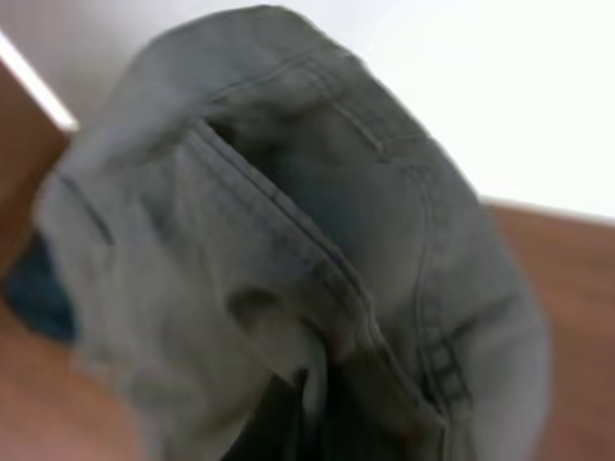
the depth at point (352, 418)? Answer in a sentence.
Point (352, 418) lies at roughly 6.6 cm from the camera.

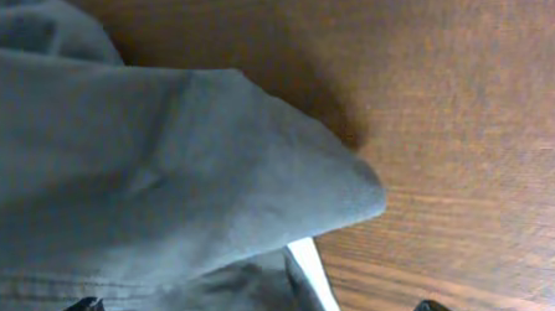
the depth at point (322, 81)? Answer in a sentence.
Point (322, 81) lies at roughly 20.7 cm from the camera.

